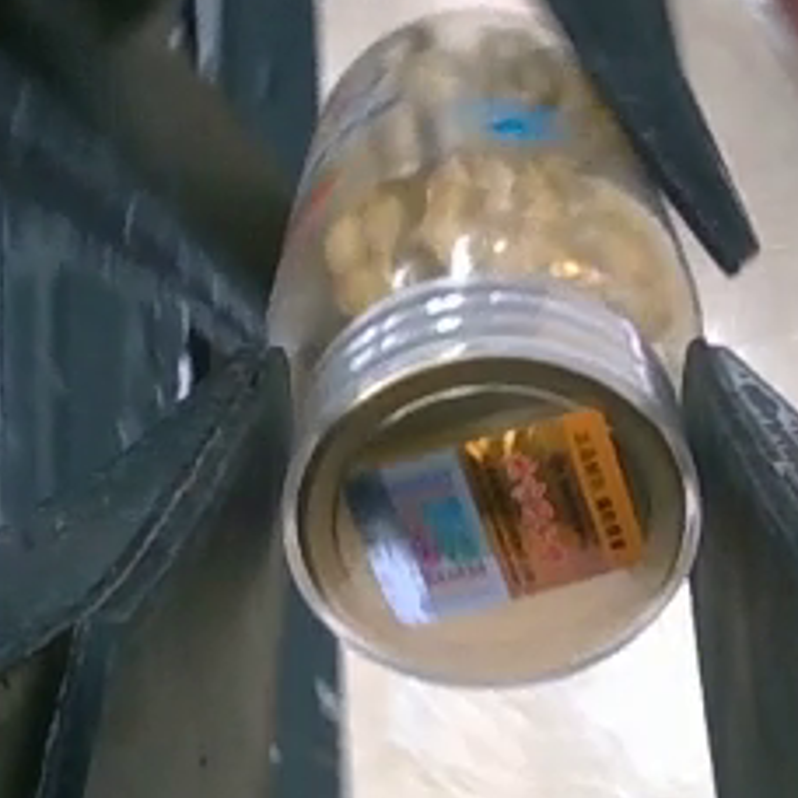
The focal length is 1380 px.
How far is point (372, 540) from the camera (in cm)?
13.1
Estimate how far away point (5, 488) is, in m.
0.382
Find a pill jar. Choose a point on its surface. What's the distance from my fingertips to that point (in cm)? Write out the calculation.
Where the fingertips would meet: pixel (494, 376), depth ≈ 14.9 cm
Pill jar: pixel (484, 302), depth ≈ 13.1 cm
Forward = object depth - fingertip depth = 13.1 - 14.9 = -1.8 cm
Right of the fingertips ≈ -0.1 cm
Down from the fingertips ≈ -0.9 cm
Straight-line distance = sqrt(forward^2 + right^2 + down^2) = sqrt((-1.8)^2 + (-0.1)^2 + (-0.9)^2) = 2.0 cm
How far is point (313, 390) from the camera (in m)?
0.135
